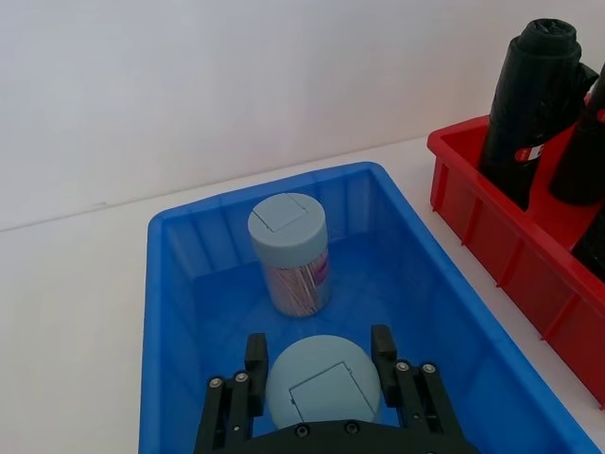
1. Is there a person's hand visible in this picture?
No, there isn't.
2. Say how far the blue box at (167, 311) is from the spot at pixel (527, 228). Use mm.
221 millimetres
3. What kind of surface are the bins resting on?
They are resting on a plain white surface next to a pale wall.
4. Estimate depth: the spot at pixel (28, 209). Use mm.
362 millimetres
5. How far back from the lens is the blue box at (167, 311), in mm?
212 millimetres
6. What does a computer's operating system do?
It manages the computer's hardware and lets other programs run on it.
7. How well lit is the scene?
The scene is evenly lit with soft, fairly bright light.
